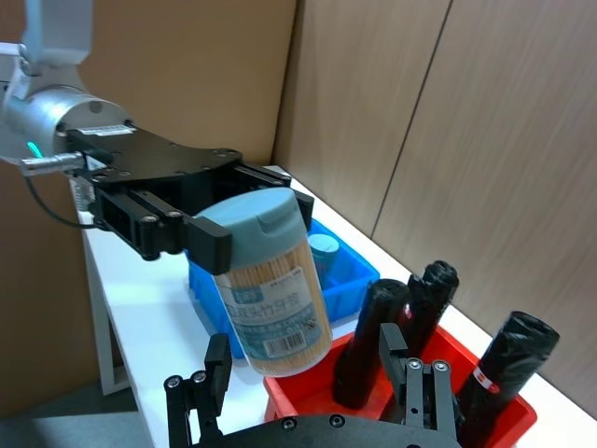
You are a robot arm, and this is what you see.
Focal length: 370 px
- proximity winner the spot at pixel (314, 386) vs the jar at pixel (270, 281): the jar at pixel (270, 281)
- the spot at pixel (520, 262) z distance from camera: 20.7 inches
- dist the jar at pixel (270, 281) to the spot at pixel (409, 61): 23.2 inches
